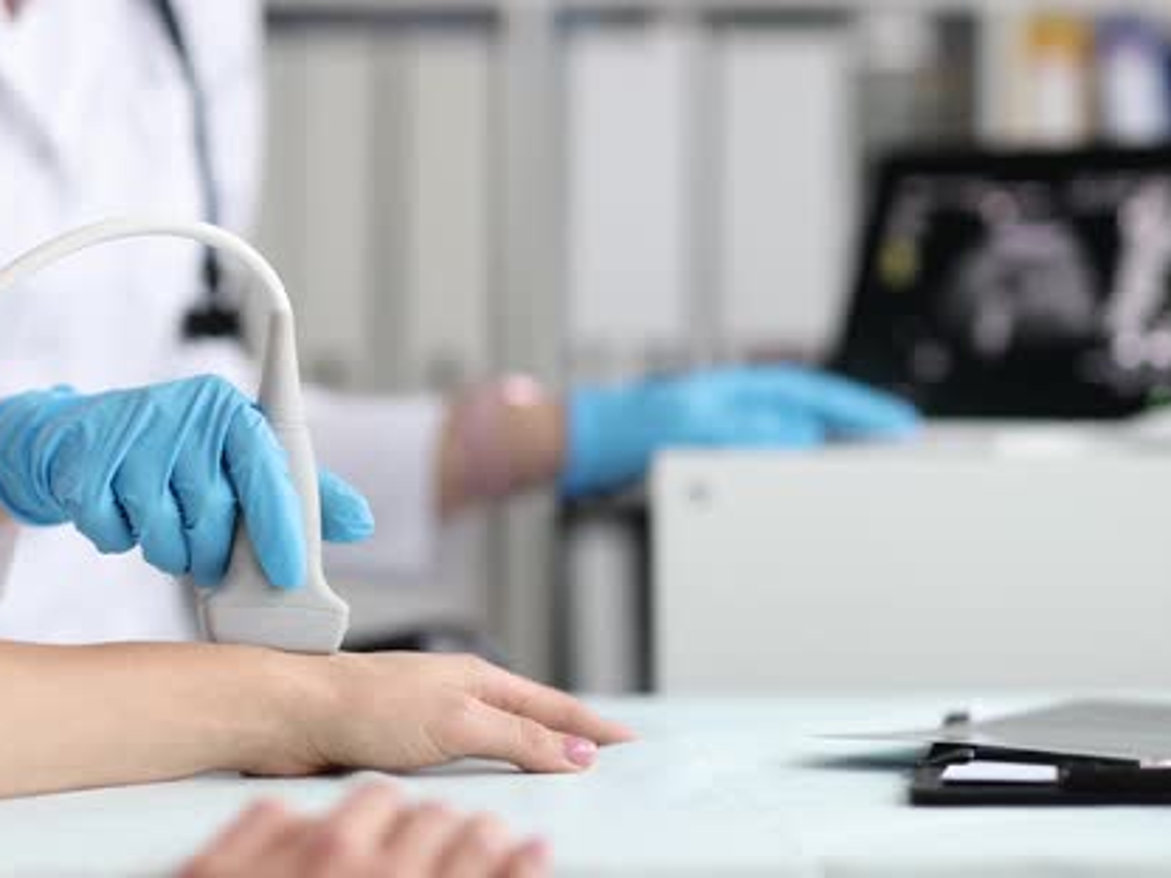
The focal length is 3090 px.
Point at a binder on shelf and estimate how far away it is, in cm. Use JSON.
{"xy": [448, 206], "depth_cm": 271.8}
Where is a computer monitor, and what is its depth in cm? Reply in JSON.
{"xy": [1079, 277], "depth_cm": 220.0}
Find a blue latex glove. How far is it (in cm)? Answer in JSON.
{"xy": [161, 476], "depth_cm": 129.7}
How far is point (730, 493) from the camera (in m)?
1.899
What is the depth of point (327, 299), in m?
2.718
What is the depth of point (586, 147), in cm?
268.3
